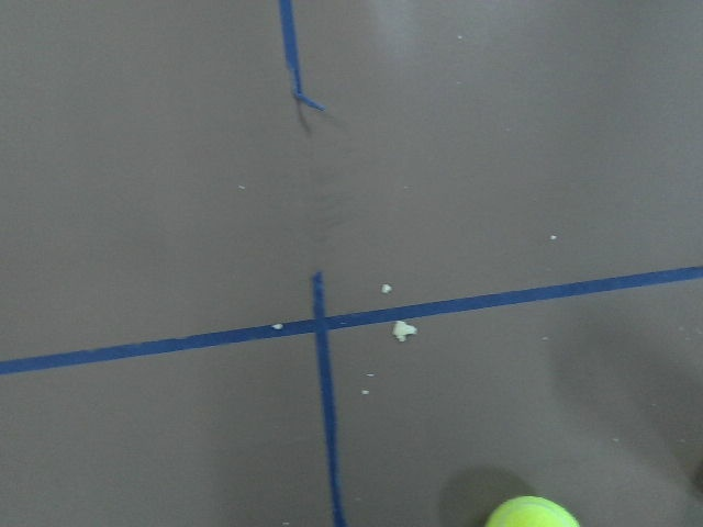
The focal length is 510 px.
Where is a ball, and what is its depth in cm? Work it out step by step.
Location: (525, 511)
Edges: (493, 511), (568, 511)
Apparent size = 568 - 493 = 75 px
Real size ≈ 5.4 cm
Distance from the camera = focal length · real size / apparent size = 510 · 5.4 / 75 = 36.7 cm
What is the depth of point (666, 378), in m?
0.386
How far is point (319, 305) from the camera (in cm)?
37.1
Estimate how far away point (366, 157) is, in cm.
37.8
